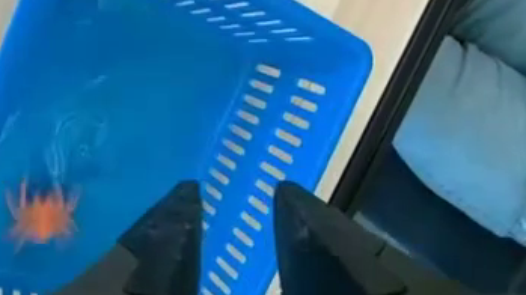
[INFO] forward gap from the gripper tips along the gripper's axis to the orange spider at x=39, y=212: 7.6 centimetres.
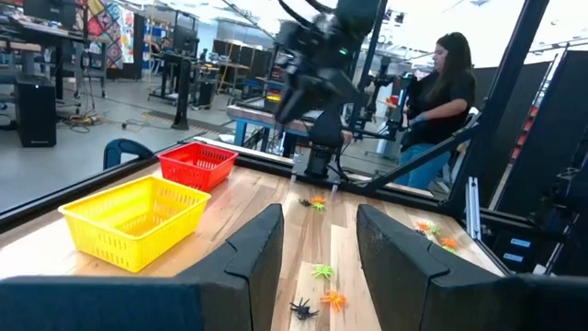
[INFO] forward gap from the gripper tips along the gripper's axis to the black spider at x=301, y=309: 17.3 centimetres.
